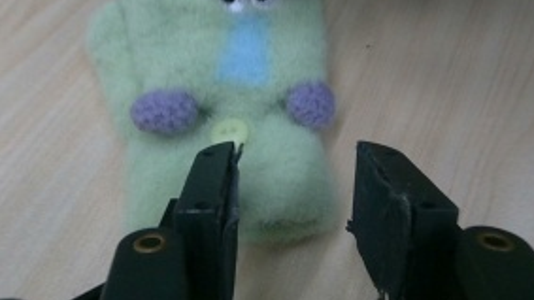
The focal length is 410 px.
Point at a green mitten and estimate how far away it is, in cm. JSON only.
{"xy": [229, 97], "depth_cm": 12.2}
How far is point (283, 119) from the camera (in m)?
0.123
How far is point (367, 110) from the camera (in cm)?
14.0
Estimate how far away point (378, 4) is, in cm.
15.9
